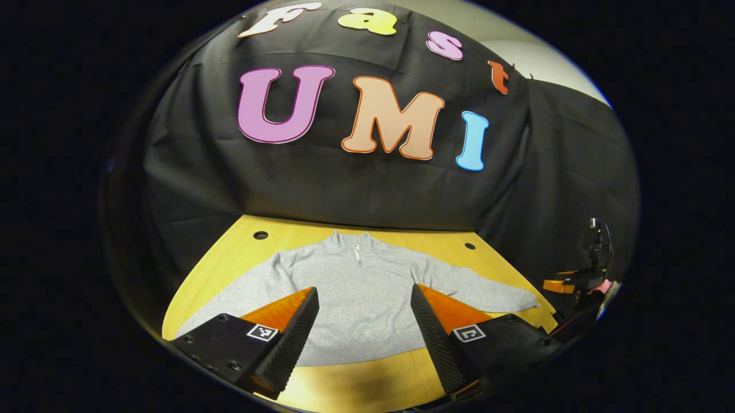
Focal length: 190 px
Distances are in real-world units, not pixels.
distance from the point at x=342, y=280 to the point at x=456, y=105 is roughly 76.8 cm
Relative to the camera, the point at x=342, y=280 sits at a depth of 44.0 cm.
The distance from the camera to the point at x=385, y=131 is 54.0 cm.
